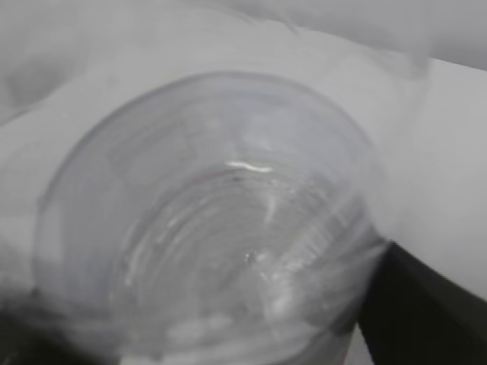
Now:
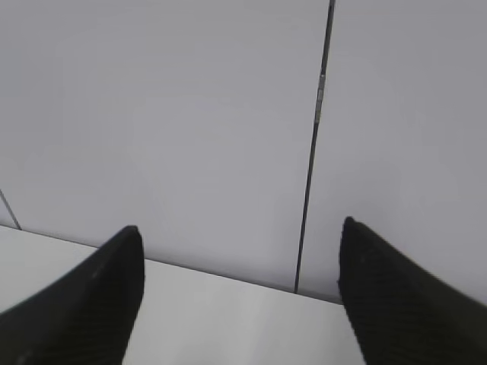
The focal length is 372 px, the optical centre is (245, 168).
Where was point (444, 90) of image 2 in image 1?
out of view
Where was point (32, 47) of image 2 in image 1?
out of view
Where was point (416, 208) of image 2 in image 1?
out of view
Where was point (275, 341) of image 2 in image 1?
out of view
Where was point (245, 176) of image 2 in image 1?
out of view
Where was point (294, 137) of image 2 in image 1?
out of view
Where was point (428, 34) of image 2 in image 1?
out of view
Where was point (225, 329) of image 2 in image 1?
[408, 118]
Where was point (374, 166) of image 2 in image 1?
out of view
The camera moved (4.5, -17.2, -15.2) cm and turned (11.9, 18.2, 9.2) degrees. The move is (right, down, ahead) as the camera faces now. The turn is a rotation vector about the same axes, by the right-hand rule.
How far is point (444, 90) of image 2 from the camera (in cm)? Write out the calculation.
Match in image 1: out of view, so can't triangulate
Depth by eye ≈ 27.9 cm
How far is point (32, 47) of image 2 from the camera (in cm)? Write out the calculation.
Match in image 1: out of view, so can't triangulate
Depth by eye ≈ 35.1 cm
